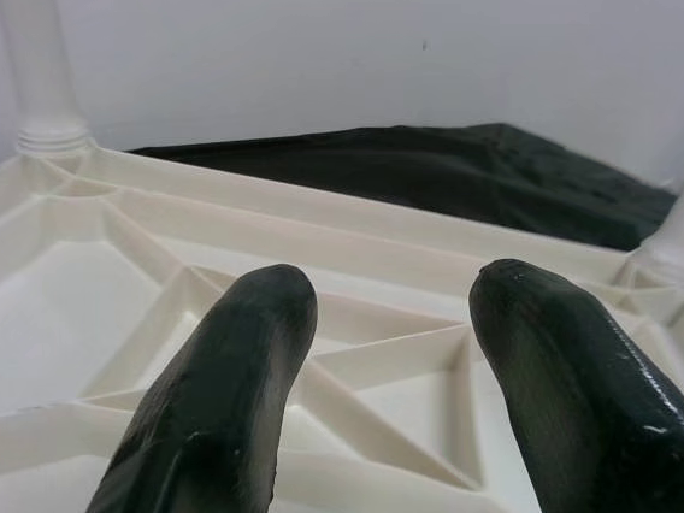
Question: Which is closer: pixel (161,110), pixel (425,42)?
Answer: Pixel (161,110)

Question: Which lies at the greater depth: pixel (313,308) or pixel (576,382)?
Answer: Pixel (313,308)

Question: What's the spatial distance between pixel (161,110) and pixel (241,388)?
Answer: 432mm

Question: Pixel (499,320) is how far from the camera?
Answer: 88mm

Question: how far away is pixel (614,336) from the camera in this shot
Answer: 66mm

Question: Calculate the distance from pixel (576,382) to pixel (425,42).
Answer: 574mm

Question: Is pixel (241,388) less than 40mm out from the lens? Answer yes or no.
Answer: No

